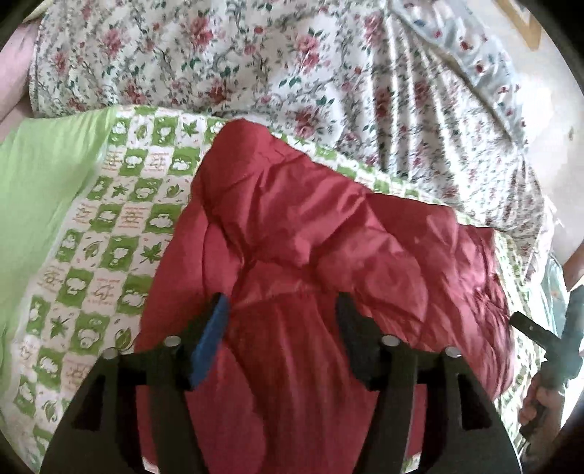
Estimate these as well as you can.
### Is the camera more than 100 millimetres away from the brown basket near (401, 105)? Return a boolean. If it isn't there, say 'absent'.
absent

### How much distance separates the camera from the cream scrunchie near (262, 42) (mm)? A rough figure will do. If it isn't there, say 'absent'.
absent

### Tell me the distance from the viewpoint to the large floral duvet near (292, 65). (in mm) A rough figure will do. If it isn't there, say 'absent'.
220 millimetres.

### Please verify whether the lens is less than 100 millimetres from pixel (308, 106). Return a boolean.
False

